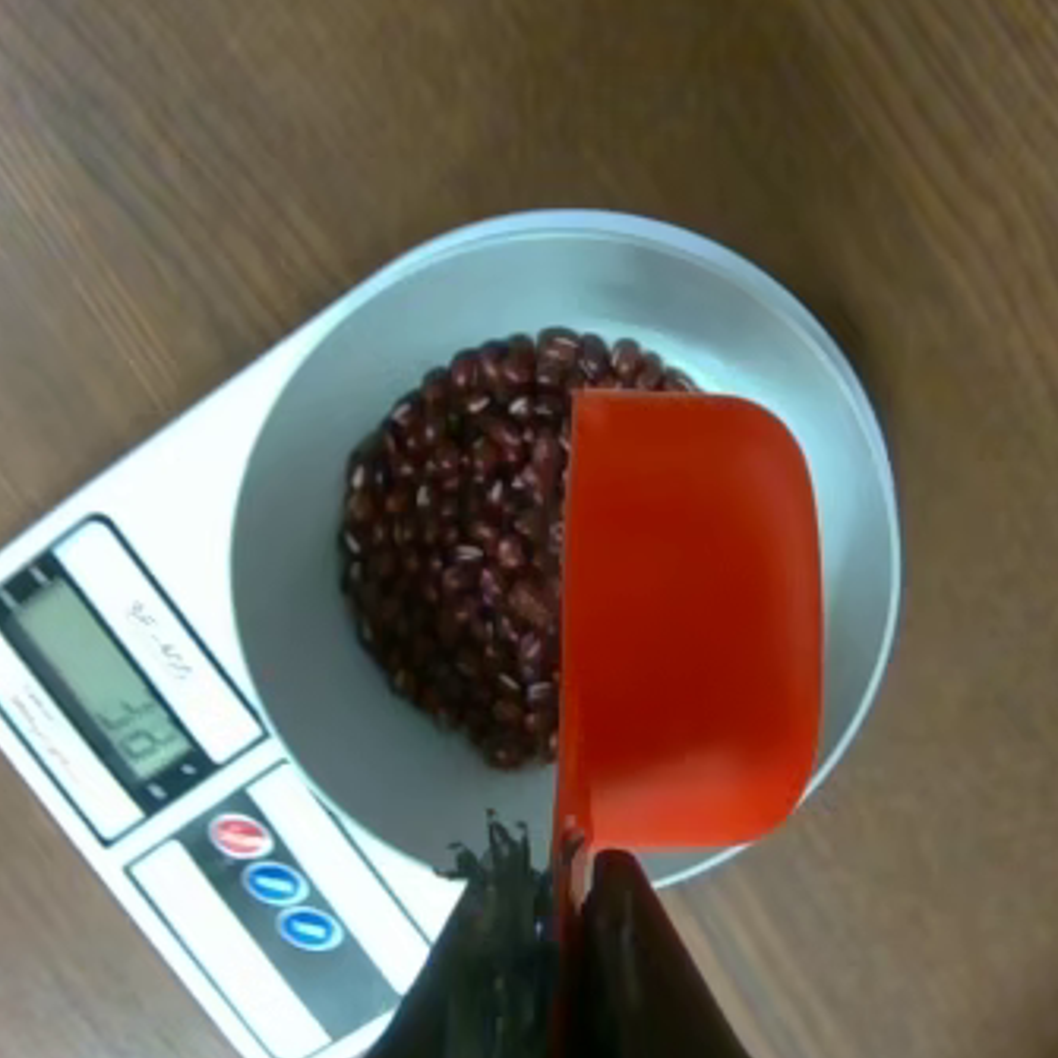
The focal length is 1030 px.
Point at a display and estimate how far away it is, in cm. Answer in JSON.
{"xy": [74, 645], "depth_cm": 24.8}
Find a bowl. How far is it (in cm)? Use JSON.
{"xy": [607, 273], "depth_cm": 21.8}
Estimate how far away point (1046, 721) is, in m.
0.272
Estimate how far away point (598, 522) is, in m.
0.109
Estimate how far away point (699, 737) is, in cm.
10.6
